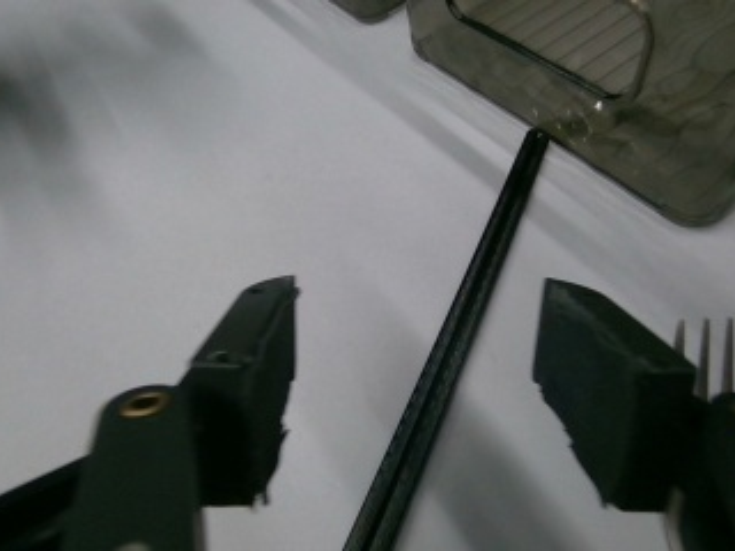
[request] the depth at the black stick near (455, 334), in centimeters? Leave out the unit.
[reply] 15.3
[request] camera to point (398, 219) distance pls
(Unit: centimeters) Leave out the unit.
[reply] 18.3
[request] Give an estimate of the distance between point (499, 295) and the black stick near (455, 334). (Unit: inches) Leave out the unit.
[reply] 0.8
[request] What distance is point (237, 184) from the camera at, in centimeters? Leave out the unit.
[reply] 20.9
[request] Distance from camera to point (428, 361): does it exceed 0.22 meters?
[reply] No.
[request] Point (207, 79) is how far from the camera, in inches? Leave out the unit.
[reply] 10.1
